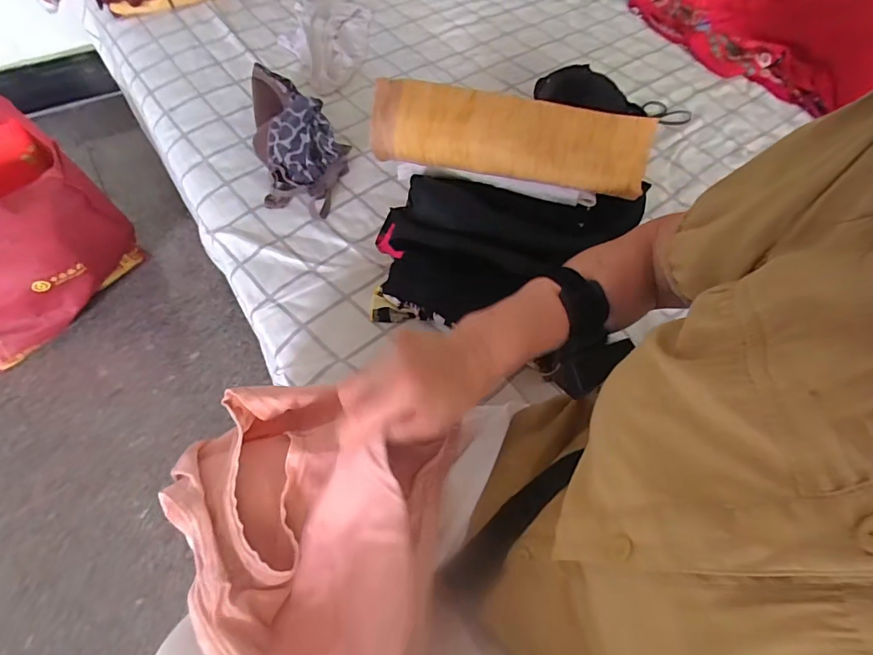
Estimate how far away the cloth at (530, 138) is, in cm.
49.4
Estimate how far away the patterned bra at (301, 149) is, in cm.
67.5
